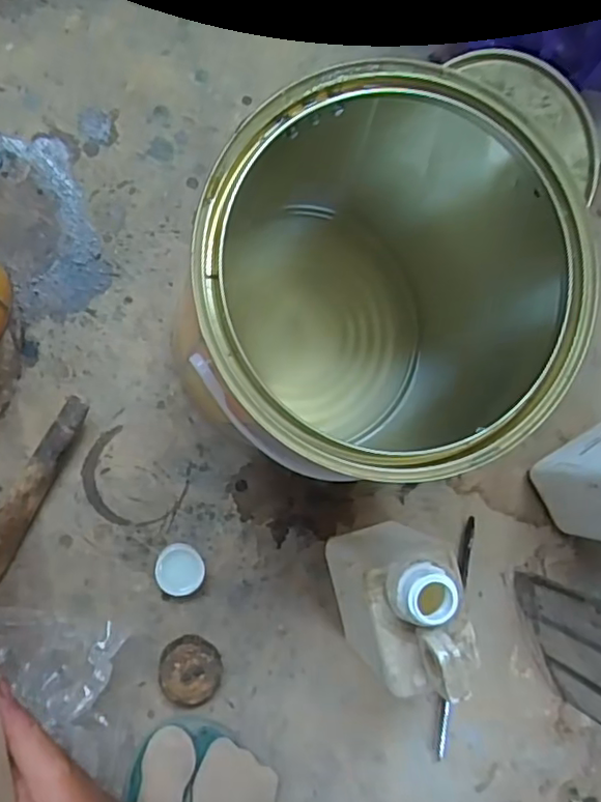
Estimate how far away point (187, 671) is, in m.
0.46
